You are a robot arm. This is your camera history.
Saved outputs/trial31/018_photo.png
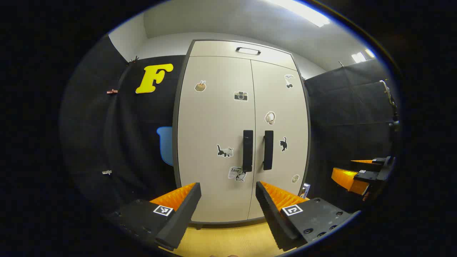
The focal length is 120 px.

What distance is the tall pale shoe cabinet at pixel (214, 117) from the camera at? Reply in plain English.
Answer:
Roughly 355 millimeters from the viewpoint.
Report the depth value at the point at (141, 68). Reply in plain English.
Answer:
The camera is 623 millimeters from the point at (141, 68).
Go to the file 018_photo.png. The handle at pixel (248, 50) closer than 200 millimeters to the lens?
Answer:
No.
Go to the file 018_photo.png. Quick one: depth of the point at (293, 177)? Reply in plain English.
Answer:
Looks like 377 millimeters.
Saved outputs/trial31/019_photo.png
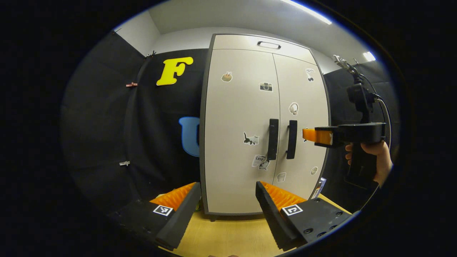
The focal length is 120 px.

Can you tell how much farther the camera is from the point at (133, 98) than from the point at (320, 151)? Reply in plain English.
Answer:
The point at (133, 98) is 289 millimeters farther back.
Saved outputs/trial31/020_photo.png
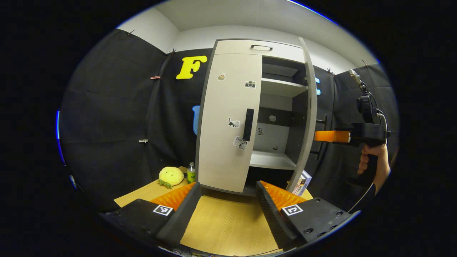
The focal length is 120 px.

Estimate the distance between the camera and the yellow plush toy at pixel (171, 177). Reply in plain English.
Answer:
The camera is 653 millimeters from the yellow plush toy at pixel (171, 177).
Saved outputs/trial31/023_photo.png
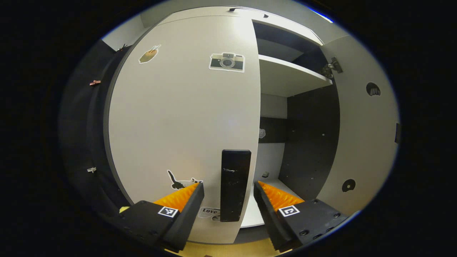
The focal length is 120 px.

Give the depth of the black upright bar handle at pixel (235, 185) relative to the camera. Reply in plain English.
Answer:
Around 113 millimeters.
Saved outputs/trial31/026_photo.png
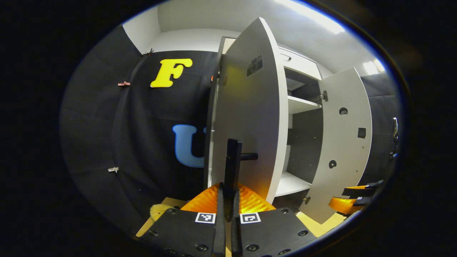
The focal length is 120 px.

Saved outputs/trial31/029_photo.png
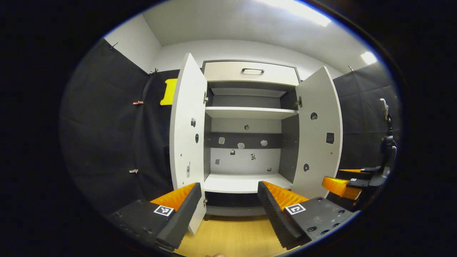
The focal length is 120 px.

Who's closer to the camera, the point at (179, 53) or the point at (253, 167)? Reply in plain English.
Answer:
That's the point at (253, 167).
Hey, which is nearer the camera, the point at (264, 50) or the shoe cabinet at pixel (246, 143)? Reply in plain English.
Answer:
The nearer one is the shoe cabinet at pixel (246, 143).
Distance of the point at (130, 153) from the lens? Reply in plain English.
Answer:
Roughly 716 millimeters.
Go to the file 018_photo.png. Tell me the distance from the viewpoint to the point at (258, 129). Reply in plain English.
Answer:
Roughly 369 millimeters.
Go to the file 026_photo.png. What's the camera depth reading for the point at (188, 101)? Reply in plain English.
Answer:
690 millimeters.
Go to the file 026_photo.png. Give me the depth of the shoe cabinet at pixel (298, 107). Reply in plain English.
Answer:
The camera is 479 millimeters from the shoe cabinet at pixel (298, 107).
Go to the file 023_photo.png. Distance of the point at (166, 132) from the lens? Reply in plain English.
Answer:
Around 137 millimeters.
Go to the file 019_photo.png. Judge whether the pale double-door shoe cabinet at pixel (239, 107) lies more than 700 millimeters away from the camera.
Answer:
No.
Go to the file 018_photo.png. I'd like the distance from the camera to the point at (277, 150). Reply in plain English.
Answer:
About 373 millimeters from the camera.
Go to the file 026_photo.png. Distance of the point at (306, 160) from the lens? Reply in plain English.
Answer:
The depth is 483 millimeters.
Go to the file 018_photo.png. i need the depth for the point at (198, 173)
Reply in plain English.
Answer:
Depth: 342 millimeters.
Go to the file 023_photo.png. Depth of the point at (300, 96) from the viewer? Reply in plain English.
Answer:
The camera is 353 millimeters from the point at (300, 96).
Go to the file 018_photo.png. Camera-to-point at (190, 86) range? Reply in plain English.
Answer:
Roughly 351 millimeters from the viewpoint.
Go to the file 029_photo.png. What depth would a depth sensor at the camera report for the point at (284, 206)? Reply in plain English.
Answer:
Roughly 71 millimeters from the viewpoint.
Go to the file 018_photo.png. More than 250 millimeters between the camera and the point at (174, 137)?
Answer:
Yes.
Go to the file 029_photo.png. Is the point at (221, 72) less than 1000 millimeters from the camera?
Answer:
Yes.
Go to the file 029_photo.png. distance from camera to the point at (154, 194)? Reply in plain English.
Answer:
It's about 808 millimeters away.
